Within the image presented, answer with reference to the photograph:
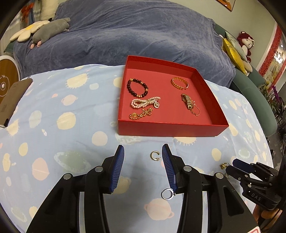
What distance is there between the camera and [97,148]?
17.5 cm

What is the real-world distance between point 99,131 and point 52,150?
10.5 cm

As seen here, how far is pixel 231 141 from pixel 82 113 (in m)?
0.392

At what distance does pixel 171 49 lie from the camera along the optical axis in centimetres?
66.6

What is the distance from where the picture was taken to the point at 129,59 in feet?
0.997

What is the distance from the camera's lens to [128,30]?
66.5 centimetres

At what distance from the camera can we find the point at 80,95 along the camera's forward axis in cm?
23.3

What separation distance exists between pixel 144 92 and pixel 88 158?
203mm

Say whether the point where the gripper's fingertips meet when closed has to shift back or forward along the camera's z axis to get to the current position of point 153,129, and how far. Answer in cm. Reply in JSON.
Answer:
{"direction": "forward", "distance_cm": 5.6}

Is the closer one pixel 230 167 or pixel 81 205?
pixel 81 205

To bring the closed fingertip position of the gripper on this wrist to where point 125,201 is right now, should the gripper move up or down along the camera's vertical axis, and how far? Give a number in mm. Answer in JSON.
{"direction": "down", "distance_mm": 88}

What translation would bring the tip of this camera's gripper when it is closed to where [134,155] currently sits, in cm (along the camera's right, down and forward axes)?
(-1.6, 2.6, 5.2)

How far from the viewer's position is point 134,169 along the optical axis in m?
0.169

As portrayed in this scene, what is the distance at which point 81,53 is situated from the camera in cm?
57.3

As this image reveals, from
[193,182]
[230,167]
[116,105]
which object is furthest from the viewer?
[116,105]

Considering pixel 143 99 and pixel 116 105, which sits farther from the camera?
pixel 143 99

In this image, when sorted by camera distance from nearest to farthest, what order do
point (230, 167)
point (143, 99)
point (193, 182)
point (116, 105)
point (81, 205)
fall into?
1. point (193, 182)
2. point (81, 205)
3. point (230, 167)
4. point (116, 105)
5. point (143, 99)

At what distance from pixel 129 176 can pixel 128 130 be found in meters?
0.076

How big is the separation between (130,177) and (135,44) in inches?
29.63

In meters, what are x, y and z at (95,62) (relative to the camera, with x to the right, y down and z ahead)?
(-0.332, -0.400, 0.648)

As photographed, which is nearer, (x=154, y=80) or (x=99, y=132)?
(x=99, y=132)

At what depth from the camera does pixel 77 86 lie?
0.248 m

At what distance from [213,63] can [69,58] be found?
3.837 feet

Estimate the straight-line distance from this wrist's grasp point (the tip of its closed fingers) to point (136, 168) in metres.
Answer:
0.061

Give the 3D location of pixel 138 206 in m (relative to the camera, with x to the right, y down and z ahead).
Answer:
(-0.009, 0.132, 0.133)

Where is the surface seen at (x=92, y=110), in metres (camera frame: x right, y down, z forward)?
(-0.108, -0.021, 0.217)

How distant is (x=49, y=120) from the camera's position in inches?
6.99
